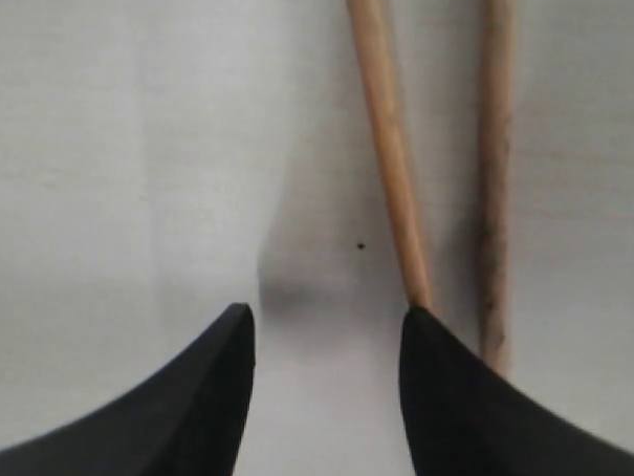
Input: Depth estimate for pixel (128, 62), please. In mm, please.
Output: about 103 mm
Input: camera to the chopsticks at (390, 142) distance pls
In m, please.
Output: about 0.104 m
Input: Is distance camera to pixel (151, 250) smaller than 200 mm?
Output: yes
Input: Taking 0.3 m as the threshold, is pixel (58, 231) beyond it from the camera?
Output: no
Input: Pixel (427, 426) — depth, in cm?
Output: about 9.8 cm
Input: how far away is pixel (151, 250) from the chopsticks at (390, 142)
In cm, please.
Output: about 6.3 cm
